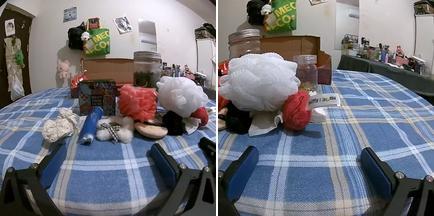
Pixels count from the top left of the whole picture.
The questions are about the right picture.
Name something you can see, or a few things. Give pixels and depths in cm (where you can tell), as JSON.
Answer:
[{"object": "blue plaid cloth", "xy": [370, 109], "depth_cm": 21.0}, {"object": "glass jar", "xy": [245, 43]}, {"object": "red fuzzy ball", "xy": [297, 113], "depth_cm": 12.2}, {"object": "frothy white mesh puff", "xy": [260, 81]}]

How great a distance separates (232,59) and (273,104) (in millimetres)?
73

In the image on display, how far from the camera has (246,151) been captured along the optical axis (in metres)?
0.081

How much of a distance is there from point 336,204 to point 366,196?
2.4 cm

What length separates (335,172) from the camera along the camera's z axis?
95mm

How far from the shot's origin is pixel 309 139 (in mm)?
129

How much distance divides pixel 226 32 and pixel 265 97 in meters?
1.730

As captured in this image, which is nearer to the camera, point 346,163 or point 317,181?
point 317,181

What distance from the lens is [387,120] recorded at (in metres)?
0.181

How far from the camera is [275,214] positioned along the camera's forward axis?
54 millimetres

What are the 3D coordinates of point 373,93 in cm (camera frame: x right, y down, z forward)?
(12.0, -3.8, 29.6)

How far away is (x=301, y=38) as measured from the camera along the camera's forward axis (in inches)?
18.25

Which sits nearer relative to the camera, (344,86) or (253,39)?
(253,39)

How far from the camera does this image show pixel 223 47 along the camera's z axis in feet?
3.419

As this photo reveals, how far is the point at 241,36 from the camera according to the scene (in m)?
0.131

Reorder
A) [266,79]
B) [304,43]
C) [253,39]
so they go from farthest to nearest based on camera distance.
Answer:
[304,43], [253,39], [266,79]

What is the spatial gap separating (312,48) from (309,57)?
0.350 m

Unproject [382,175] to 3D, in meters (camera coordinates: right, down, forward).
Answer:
(0.041, 0.045, 0.071)
